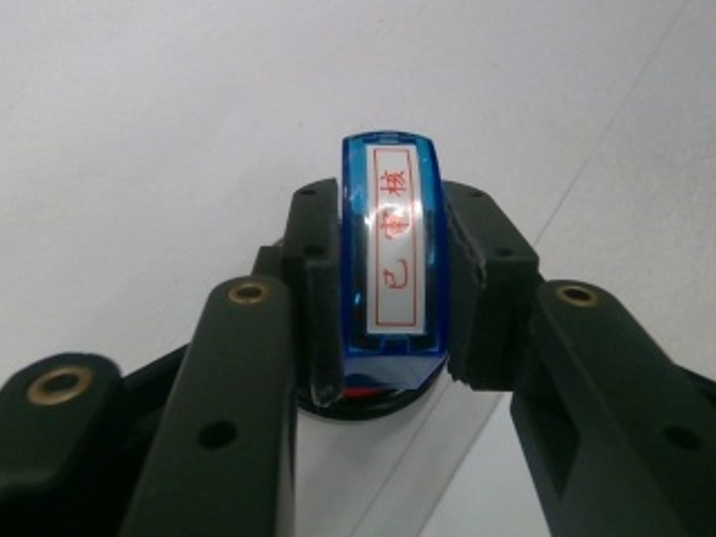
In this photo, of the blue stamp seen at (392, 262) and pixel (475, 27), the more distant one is pixel (475, 27).
